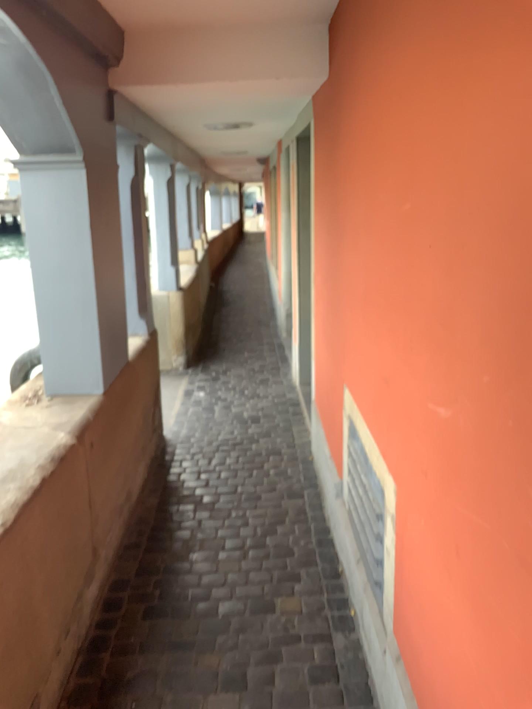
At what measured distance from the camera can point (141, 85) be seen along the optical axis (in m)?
2.64

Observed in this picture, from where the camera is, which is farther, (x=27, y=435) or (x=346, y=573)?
(x=346, y=573)

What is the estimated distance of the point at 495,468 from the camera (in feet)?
2.92

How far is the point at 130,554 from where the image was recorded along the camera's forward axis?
8.67 ft

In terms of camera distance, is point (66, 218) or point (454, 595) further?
point (66, 218)

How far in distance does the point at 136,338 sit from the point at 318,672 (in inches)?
81.7

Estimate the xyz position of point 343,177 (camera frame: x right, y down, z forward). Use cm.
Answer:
(30, -64, 226)

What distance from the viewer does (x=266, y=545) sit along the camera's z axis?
266 centimetres

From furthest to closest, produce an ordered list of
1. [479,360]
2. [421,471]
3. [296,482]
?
[296,482], [421,471], [479,360]

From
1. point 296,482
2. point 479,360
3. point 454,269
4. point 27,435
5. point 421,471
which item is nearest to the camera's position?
point 479,360

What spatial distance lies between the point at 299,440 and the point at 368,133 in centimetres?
240

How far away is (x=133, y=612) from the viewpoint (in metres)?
2.25

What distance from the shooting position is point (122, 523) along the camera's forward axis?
2.72 metres

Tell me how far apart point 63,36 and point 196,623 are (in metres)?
2.09

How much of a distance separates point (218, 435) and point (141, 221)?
1487 millimetres

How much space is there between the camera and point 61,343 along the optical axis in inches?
98.5

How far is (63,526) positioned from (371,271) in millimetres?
1273

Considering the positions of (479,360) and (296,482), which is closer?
(479,360)

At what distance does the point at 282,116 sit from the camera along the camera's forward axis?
12.7 feet

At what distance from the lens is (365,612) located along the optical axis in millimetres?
2104

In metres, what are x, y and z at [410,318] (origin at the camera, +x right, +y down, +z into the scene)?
(0.35, -0.07, 1.42)

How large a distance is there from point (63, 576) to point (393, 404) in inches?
46.0

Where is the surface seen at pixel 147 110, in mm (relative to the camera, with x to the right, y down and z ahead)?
(-638, -1277, 3217)
